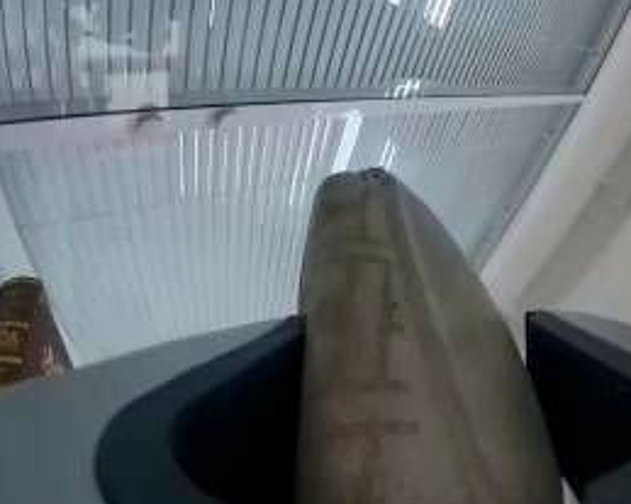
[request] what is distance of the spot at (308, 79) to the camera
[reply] Somewhere near 503 millimetres.
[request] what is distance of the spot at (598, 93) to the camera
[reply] Somewhere near 922 millimetres.
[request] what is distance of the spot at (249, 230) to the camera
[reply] Somewhere near 689 millimetres.
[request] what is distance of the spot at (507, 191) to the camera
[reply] Somewhere near 1207 millimetres.
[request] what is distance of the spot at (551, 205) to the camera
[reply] Somewhere near 1536 millimetres.
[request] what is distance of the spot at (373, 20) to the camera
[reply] Somewhere near 470 millimetres.
